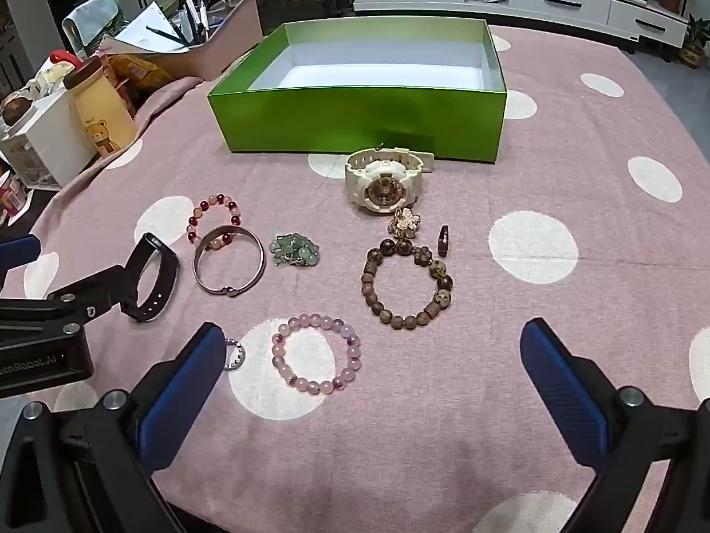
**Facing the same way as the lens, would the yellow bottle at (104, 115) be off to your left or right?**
left

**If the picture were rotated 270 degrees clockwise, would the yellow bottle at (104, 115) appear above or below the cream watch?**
below

